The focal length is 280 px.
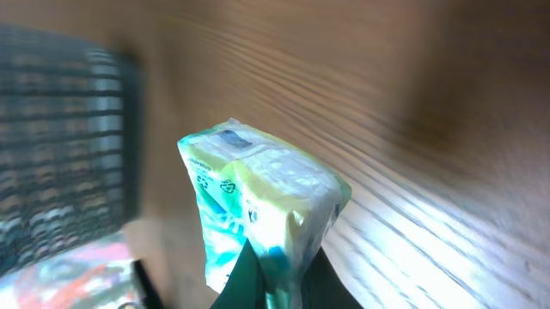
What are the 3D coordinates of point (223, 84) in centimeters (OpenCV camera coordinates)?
(-5.0, -7.0, 28.3)

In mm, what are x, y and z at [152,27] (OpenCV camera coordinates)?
(-181, -190, 417)

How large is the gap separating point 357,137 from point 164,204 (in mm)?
388

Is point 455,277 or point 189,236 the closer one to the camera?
point 455,277

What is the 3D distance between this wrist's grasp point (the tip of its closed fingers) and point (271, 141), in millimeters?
40

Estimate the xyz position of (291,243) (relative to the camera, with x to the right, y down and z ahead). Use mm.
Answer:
(5, 23, 70)

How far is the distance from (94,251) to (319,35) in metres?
1.12

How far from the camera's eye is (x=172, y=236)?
455 millimetres

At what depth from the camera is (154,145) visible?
470 mm

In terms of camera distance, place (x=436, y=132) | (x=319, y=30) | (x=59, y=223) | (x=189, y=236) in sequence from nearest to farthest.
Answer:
(x=436, y=132) < (x=319, y=30) < (x=189, y=236) < (x=59, y=223)

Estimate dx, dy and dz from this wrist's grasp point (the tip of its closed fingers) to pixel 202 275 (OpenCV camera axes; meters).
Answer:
(-0.096, 0.132, 0.285)

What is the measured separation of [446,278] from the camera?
14.1 cm

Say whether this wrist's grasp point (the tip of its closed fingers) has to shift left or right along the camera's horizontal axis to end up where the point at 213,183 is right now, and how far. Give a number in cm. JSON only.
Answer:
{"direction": "left", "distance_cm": 2.0}

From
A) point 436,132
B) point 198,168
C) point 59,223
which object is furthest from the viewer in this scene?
point 59,223

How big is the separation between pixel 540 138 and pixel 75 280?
1276 millimetres

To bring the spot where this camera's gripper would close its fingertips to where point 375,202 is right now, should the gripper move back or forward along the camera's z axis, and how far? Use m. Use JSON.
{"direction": "forward", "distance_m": 0.074}

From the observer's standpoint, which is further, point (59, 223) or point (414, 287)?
point (59, 223)

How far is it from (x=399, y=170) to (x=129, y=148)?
0.47 meters

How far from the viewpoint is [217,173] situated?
9.1cm

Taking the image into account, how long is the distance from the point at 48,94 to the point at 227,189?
438mm

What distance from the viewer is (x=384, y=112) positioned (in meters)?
0.16

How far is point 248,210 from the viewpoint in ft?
0.26

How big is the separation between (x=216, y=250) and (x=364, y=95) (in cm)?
11.9

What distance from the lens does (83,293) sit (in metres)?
1.02

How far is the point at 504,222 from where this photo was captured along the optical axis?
0.397ft

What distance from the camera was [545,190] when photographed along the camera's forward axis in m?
0.11

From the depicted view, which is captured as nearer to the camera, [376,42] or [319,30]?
[376,42]
